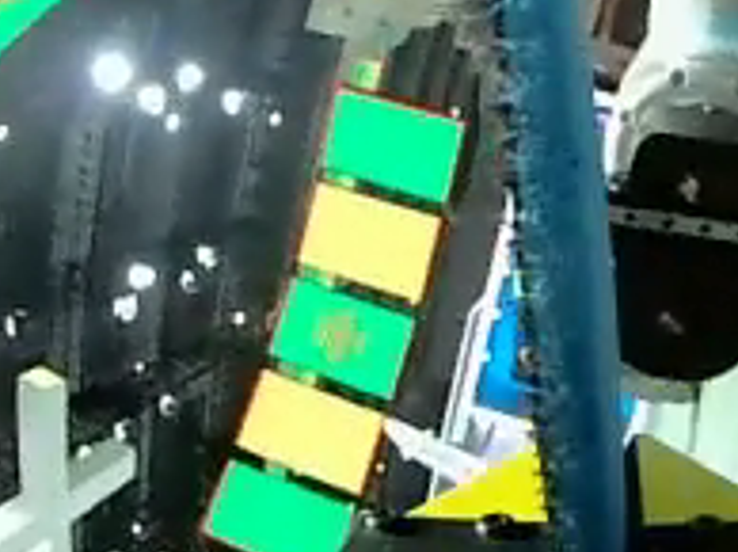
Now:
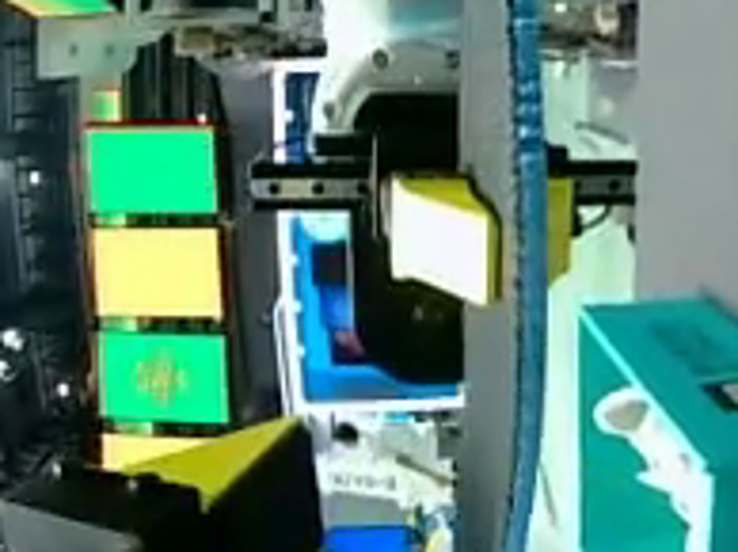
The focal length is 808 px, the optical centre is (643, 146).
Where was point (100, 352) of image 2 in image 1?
[289, 295]
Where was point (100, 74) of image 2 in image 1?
[368, 42]
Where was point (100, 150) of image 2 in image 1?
[348, 112]
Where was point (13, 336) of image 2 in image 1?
[208, 254]
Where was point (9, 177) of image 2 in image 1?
[251, 110]
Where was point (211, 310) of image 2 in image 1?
[410, 291]
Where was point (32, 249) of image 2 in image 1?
[252, 181]
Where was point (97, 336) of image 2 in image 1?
[290, 280]
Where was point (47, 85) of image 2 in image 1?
[312, 37]
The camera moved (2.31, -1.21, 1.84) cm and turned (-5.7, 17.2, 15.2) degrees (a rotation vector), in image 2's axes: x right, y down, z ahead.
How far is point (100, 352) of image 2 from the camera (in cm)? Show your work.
In image 1: (289, 295)
Lens distortion: too large to triangulate
Estimated depth ≈ 590.7 cm
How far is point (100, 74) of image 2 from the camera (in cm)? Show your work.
In image 1: (368, 42)
Lens distortion: too large to triangulate
Estimated depth ≈ 557.1 cm
